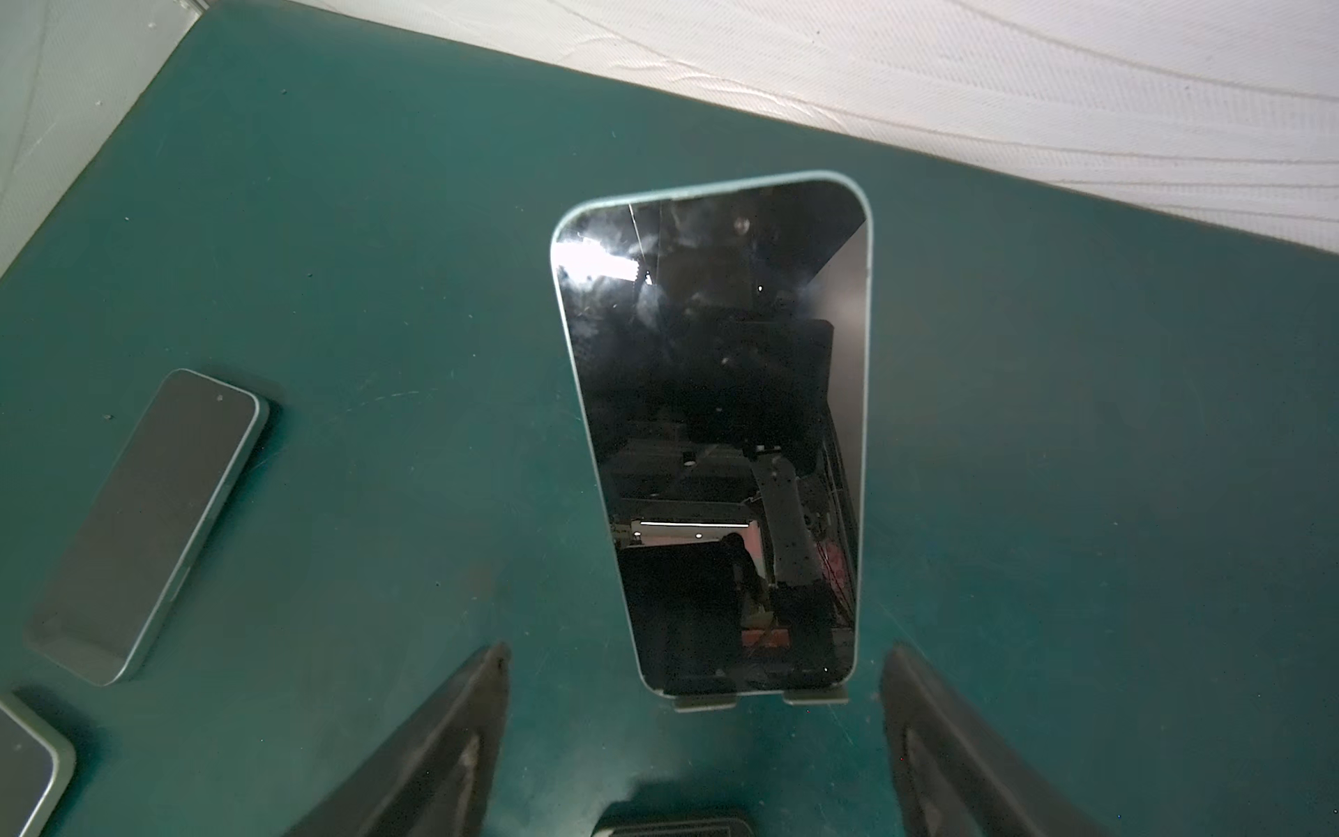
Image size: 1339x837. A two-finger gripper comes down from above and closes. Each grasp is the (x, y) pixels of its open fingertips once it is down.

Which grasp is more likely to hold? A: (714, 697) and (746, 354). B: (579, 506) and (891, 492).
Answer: B

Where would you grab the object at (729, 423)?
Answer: [[577, 523], [893, 495]]

